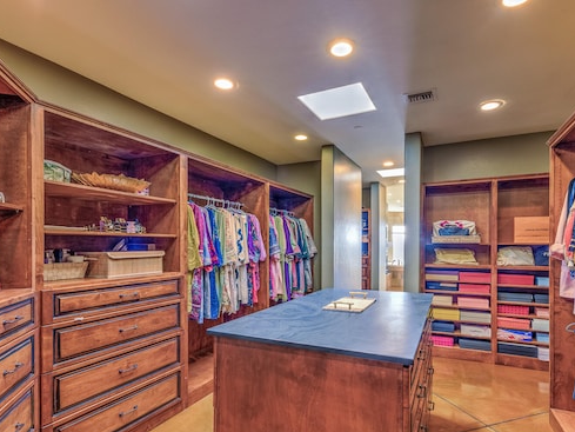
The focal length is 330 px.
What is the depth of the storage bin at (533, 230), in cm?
359.6
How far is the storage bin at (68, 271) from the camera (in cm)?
205.5
